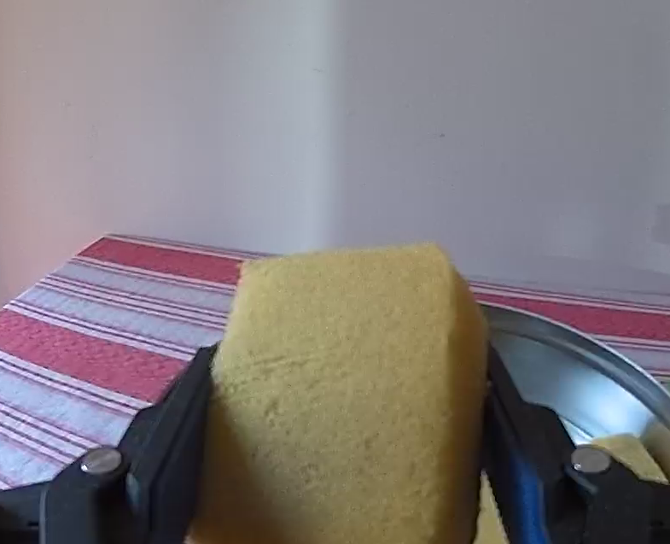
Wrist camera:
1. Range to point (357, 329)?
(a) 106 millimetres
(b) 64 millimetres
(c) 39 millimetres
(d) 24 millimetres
(a)
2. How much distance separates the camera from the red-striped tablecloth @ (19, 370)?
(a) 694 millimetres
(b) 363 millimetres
(b)
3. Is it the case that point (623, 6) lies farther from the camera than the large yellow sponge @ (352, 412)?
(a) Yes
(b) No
(a)
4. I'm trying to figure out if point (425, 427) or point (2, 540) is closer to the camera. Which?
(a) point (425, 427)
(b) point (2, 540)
(b)
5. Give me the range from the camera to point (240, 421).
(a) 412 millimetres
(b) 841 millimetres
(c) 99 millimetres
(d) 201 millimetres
(c)
